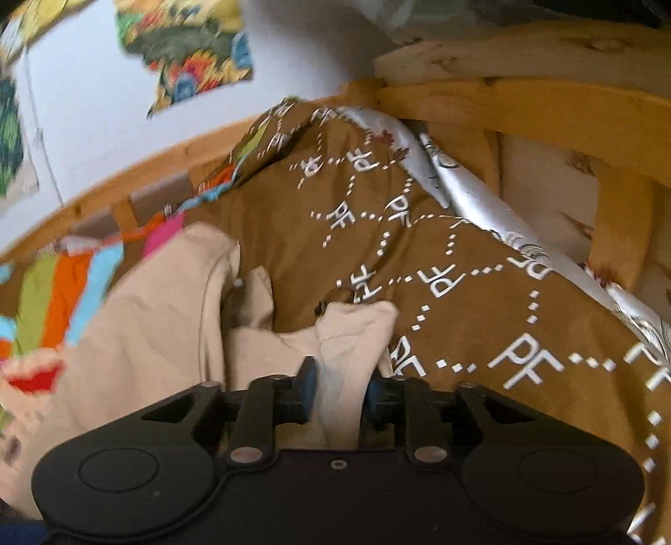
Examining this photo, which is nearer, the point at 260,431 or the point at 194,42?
the point at 260,431

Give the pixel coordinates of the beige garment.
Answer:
[347,343]

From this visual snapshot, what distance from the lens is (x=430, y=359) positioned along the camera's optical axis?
165mm

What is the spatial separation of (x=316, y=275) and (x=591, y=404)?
0.769 feet

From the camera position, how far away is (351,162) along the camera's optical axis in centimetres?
32.8

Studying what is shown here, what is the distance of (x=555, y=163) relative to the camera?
215 millimetres

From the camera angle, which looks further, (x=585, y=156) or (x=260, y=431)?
(x=585, y=156)

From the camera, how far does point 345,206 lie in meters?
0.31

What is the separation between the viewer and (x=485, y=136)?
27.4 cm

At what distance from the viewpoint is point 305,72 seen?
52.3 centimetres

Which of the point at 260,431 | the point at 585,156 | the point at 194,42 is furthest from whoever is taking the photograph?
the point at 194,42

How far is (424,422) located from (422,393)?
1.7cm

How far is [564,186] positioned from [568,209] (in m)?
0.02

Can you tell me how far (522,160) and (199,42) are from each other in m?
0.61

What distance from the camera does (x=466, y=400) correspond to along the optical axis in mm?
76

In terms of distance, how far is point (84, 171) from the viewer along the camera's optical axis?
49.0 centimetres

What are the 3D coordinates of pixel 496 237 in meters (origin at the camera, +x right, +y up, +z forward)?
(0.116, 0.038, 0.210)

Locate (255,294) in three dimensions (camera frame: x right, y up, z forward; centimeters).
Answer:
(-7.4, -0.4, 26.8)
